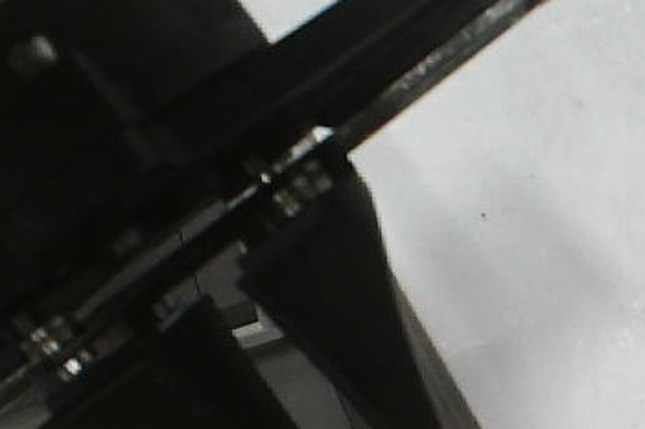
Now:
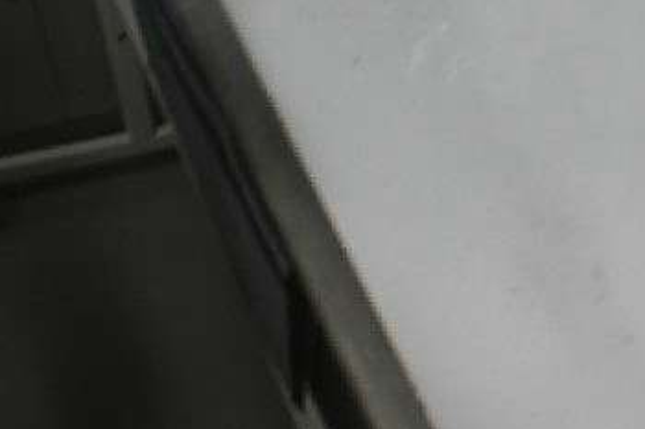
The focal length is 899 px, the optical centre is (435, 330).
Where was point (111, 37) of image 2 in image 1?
hidden
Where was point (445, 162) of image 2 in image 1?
[605, 317]
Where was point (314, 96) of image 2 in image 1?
[444, 261]
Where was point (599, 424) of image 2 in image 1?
out of view
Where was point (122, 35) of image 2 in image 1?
hidden
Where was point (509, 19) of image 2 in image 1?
out of view
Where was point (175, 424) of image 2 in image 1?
out of view
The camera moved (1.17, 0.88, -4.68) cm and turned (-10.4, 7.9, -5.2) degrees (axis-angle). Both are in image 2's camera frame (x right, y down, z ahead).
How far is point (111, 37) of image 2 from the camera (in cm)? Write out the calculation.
In image 1: hidden, so can't triangulate
Estimated depth: about 108.4 cm
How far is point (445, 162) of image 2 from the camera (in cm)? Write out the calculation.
In image 1: (605, 317)
Lens distortion: small
With the camera's turn undone = (605, 317) rotated by (10.4, -7.9, 5.2) degrees = (489, 163)
Parallax in x = 489 - 445 = 44 px
Pixels from centre = 489 - 435 = 54 px
Depth = (focal length * move right - pixels from centre * move ahead) / parallax = (899 * 1.17 - 54 * (-4.68)) / 44 = (1051.83 - (-252.72)) / 44 = 1304.55 / 44 = 29.6 cm
